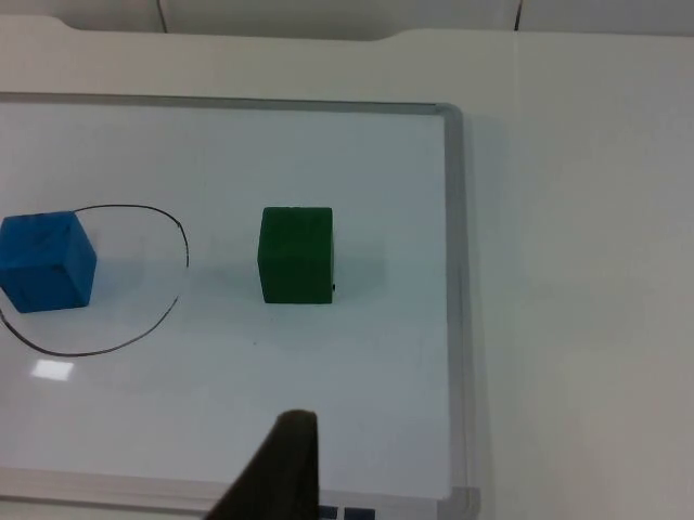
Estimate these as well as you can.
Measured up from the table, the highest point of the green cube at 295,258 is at 57mm.
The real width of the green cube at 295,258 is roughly 49mm.
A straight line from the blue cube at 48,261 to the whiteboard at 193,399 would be 130mm long.
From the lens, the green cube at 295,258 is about 434mm away.
